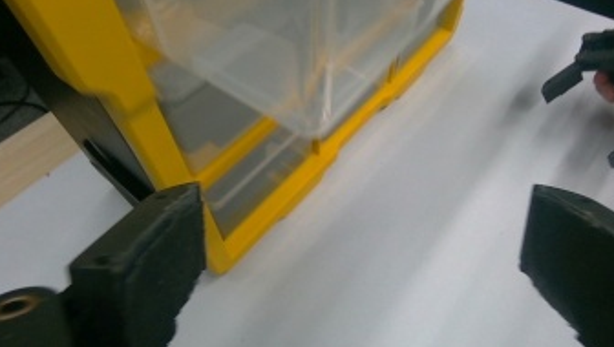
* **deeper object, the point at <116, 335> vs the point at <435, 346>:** The point at <435, 346>.
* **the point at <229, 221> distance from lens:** 0.305 m.
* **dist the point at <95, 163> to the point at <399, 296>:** 0.252 m.
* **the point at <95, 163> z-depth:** 0.293 m.
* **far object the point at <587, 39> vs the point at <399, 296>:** The point at <587, 39>.
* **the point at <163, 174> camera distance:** 0.203 m.
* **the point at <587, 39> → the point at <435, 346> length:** 0.330 m.
